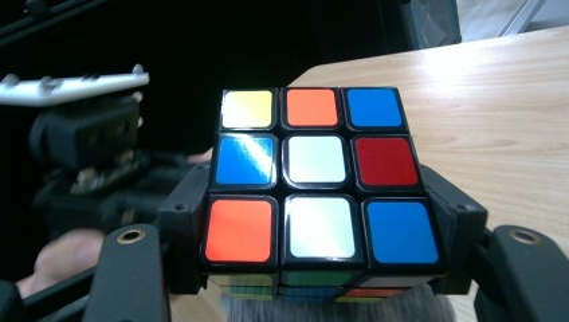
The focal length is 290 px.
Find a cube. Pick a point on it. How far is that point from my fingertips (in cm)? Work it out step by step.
Where the fingertips would meet: at (306, 177), depth ≈ 11.2 cm
Cube: at (316, 167), depth ≈ 8.2 cm
Ahead = object depth - fingertip depth = 8.2 - 11.2 = -3.0 cm
Right of the fingertips ≈ 0.0 cm
Down from the fingertips ≈ -0.5 cm
Total distance = √(ahead² + right² + down²) = √((-3.0)² + 0.0² + (-0.5)²) = 3.0 cm
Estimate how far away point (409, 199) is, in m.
0.078
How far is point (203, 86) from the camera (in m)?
1.195
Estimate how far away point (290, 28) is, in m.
1.422
